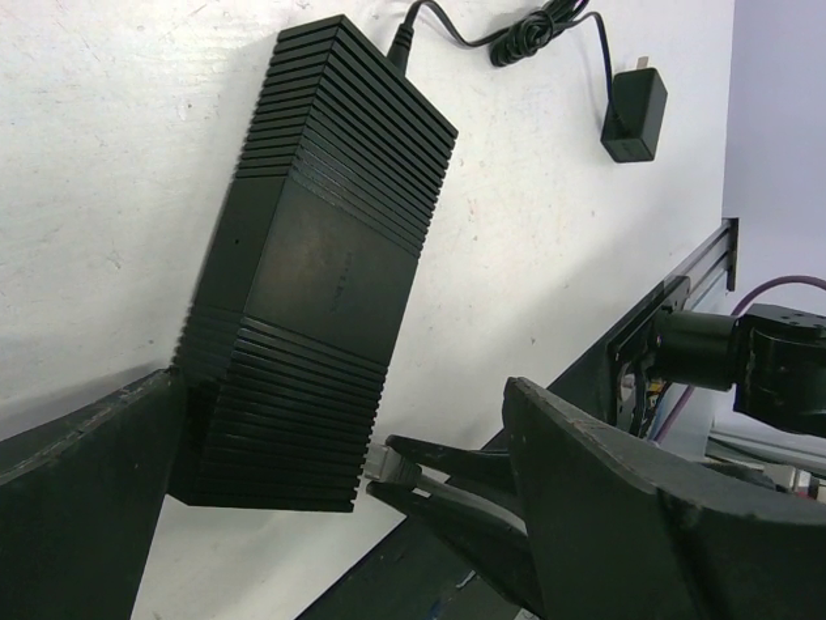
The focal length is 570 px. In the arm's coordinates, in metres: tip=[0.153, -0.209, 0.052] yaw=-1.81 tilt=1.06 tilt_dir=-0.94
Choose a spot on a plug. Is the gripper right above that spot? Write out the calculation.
Plug: pixel (631, 120)
Going straight down, the gripper lands at: (295, 373)
Error right in the picture ≈ 0.286 m
Error up in the picture ≈ 0.110 m
Picture right, in the arm's axes = (cos(yaw), sin(yaw)) = (cos(-1.81), sin(-1.81)) = (-0.237, -0.972)
Picture up, in the arm's axes = (-sin(yaw), cos(yaw)) = (0.972, -0.237)
Move = error right × picture right + error up × picture up = 0.286 × (-0.237, -0.972) + 0.110 × (0.972, -0.237) = (0.039, -0.304) m
Target = tip + move = (0.153, -0.209) + (0.039, -0.304) = (0.192, -0.513) m
Length of the move = √(0.039² + (-0.304)²) = 0.306 m
Lined up (within 0.02 m)? 0.306 ≥ 0.02, so no
